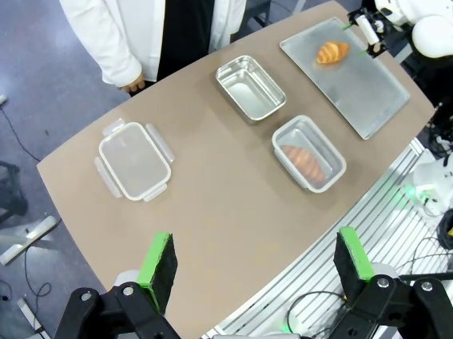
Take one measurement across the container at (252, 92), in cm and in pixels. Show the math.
Physical size ≈ 18.3 cm
Opposite edges: (229, 63), (270, 113)
Apparent size = √((270 - 229)² + (113 - 63)²) = 65 px
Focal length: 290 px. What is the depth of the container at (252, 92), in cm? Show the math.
Distance = focal length × physical size / apparent size = 290 × 18.3 / 65 = 81.6 cm
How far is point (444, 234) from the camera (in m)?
0.93
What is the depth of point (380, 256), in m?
0.88
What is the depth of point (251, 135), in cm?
76.6
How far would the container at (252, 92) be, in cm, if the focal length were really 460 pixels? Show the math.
Distance = focal length × physical size / apparent size = 460 × 18.3 / 65 = 129.5 cm
